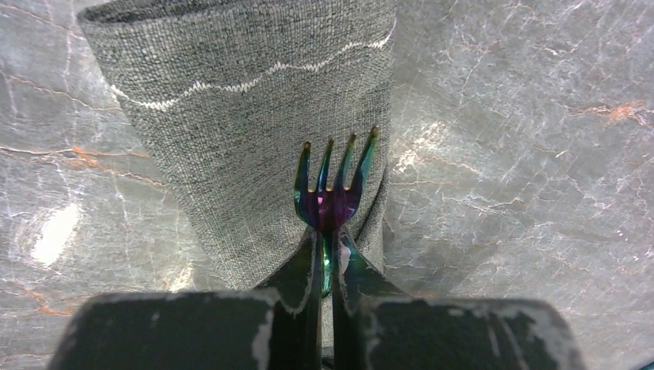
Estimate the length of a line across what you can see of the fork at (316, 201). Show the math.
Real size ≈ 2.6 cm
Opposite edges: (294, 195), (354, 213)
Size in the image = sqrt((354 - 294)^2 + (213 - 195)^2) = 63 px
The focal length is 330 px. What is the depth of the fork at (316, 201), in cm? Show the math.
Depth = focal length * real size / size in the image = 330 * 2.6 / 63 = 13.6 cm
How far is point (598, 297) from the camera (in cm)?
33.0
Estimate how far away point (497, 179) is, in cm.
19.5
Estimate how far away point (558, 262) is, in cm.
27.1
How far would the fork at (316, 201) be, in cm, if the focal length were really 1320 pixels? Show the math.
Depth = focal length * real size / size in the image = 1320 * 2.6 / 63 = 54.5 cm
